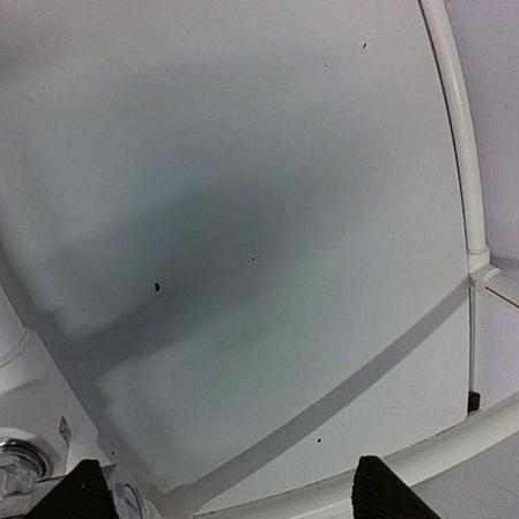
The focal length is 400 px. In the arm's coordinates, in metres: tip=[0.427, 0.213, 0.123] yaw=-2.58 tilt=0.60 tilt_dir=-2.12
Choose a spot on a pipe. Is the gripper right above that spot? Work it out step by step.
Pipe: at (476, 236)
Spot straight below the gripper: (109, 337)
Gap right in the picture ≈ 0.358 m
Gap up in the picture ≈ 0.037 m
Picture right, in the arm's axes = (cos(yaw), sin(yaw)) = (cos(-2.58), sin(-2.58)) = (-0.846, -0.533)
Picture up, in the arm's axes = (-sin(yaw), cos(yaw)) = (0.533, -0.846)
Move = gap right × picture right + gap up × picture up = 0.358 × (-0.846, -0.533) + 0.037 × (0.533, -0.846) = (-0.283, -0.222) m
Goal = tip + move = (0.427, 0.213) + (-0.283, -0.222) = (0.144, -0.009) m
Distance to move = √((-0.283)² + (-0.222)²) = 0.360 m
Lined up (within 0.02 m)? 0.360 ≥ 0.02, so no
